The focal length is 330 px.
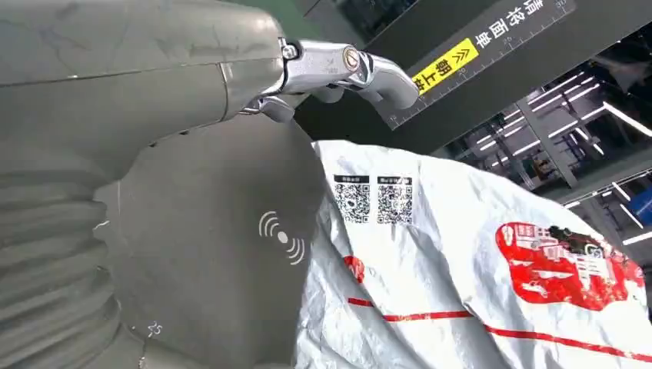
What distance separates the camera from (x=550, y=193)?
2.028m

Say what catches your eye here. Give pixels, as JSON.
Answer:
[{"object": "parcel", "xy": [477, 277]}]
